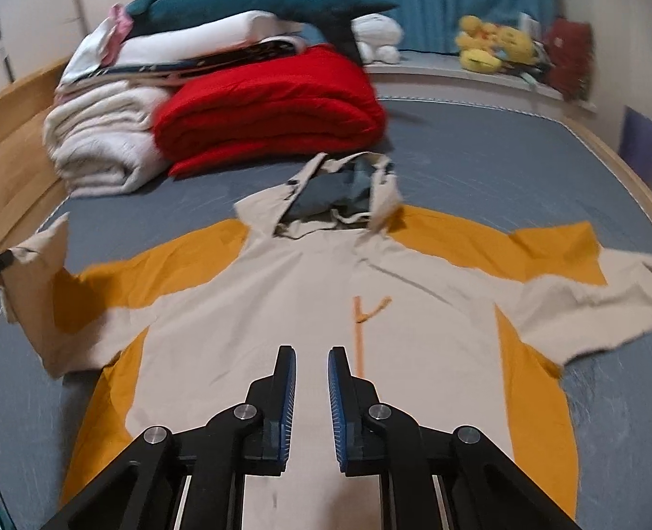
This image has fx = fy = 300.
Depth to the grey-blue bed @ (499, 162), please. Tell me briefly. 60.4 centimeters from the camera.
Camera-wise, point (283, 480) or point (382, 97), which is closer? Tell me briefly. That's point (283, 480).
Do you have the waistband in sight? no
